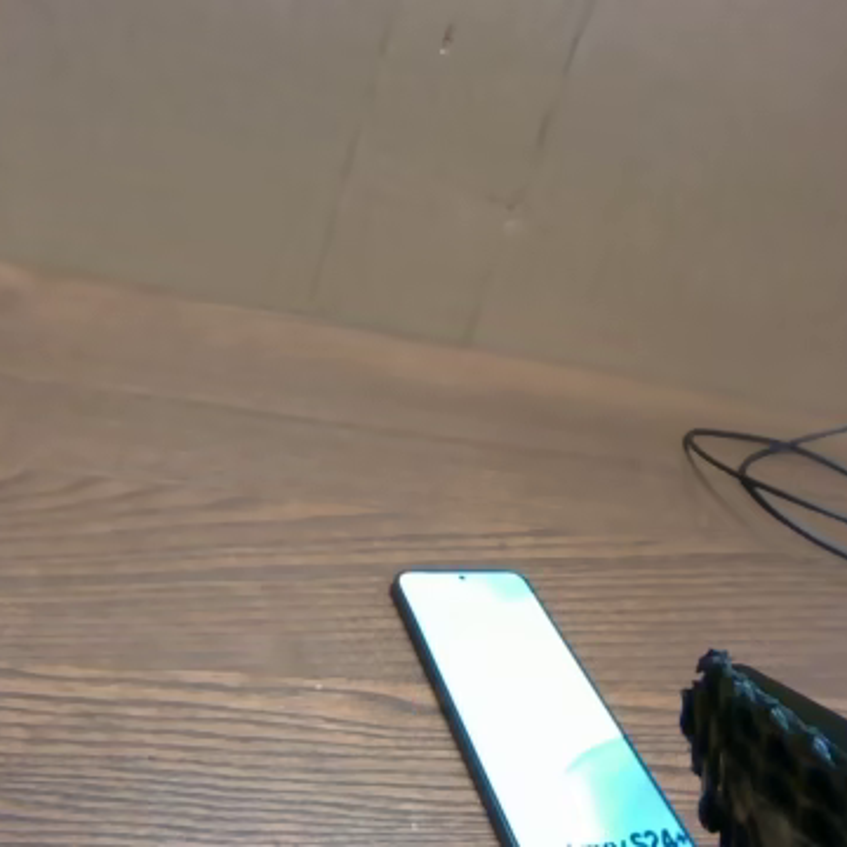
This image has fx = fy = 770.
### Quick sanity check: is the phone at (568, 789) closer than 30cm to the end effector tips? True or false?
true

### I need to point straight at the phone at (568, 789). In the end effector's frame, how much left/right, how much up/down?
8.8cm to the right and 17.9cm down

